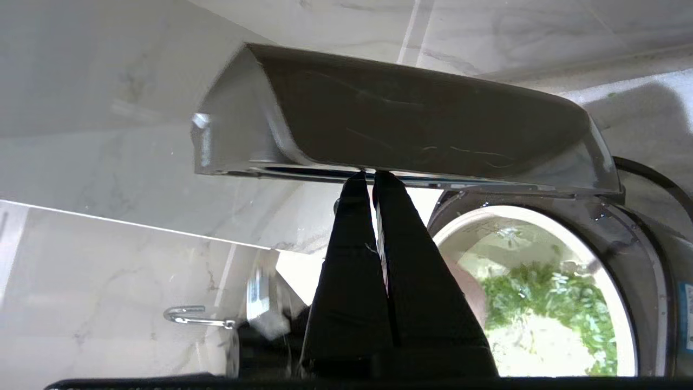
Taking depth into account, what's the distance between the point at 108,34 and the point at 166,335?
around 936mm
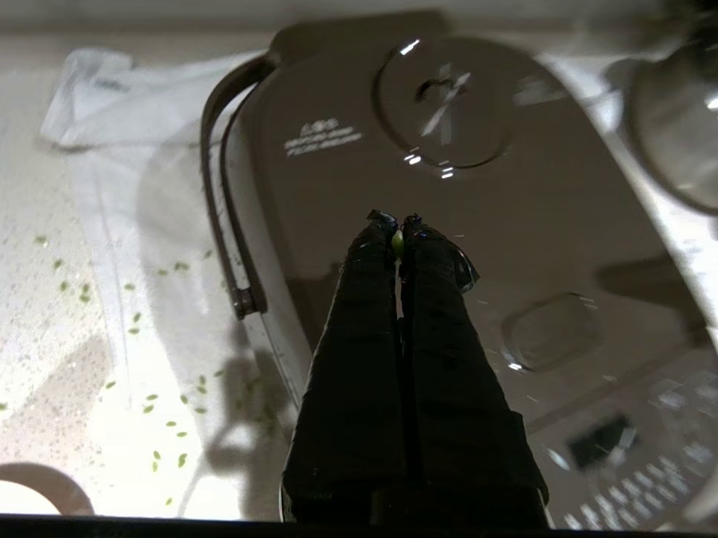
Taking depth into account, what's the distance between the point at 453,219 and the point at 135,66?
around 409mm
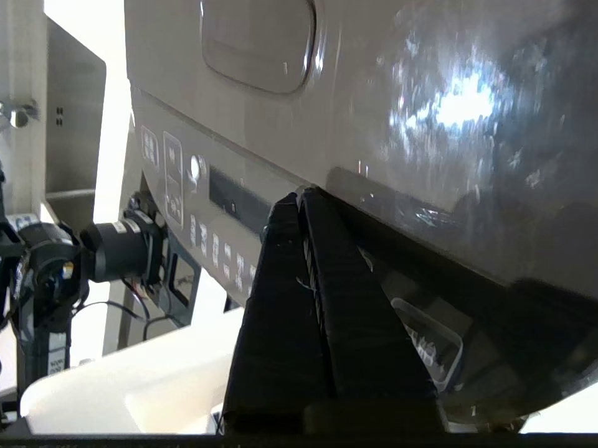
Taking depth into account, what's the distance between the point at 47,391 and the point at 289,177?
around 237mm
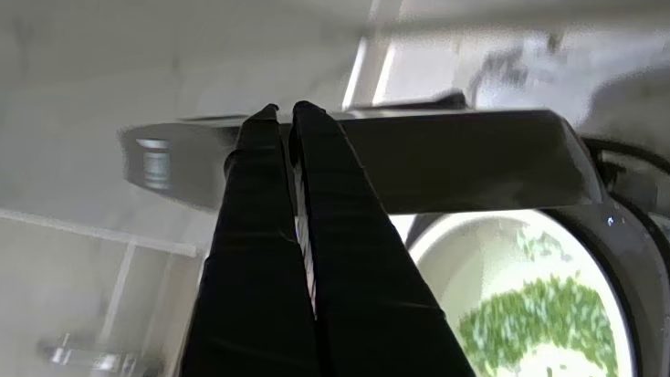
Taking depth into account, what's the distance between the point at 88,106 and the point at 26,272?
around 616mm
